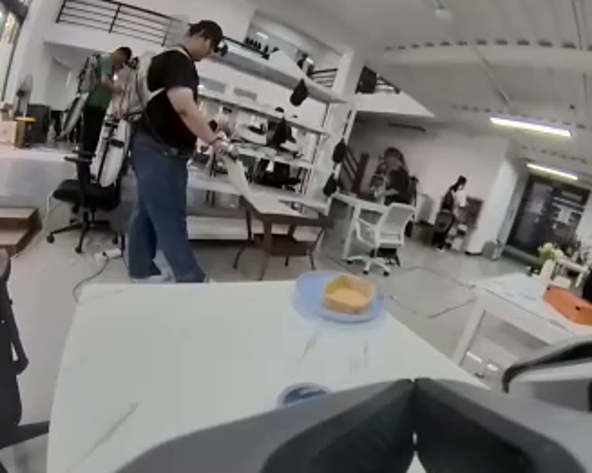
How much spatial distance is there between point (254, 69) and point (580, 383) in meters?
3.249

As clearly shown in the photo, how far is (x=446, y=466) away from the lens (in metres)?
0.069

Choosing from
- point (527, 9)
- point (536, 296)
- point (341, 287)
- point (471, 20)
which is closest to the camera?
point (341, 287)

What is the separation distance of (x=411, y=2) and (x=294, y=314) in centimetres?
312.3

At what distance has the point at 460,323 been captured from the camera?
2138mm

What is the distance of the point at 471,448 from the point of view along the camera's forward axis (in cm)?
5.8

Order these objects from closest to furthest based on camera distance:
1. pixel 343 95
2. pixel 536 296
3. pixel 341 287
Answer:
pixel 341 287
pixel 536 296
pixel 343 95

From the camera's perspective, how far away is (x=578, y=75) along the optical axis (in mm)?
1578

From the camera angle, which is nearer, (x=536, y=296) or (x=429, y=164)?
(x=536, y=296)

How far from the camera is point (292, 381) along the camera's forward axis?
43.7cm

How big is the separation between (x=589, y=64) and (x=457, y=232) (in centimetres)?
387.7

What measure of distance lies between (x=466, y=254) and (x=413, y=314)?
3499 mm

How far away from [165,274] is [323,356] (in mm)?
1937

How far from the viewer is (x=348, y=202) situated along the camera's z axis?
3263mm

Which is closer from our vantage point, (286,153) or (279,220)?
(279,220)

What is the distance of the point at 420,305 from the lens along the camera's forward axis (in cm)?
241.9

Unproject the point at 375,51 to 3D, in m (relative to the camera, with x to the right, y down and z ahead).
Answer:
(0.942, -2.658, 3.394)

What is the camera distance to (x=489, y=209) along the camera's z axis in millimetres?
4412

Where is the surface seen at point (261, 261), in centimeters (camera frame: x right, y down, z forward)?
(-33.7, 24.4, 277.2)

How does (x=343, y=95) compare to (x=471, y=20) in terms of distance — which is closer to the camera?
(x=471, y=20)

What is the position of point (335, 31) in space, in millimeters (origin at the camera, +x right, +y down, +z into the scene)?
(323, -2641, 3114)

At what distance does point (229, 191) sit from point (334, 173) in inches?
48.27

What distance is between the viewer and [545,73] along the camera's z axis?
1920mm
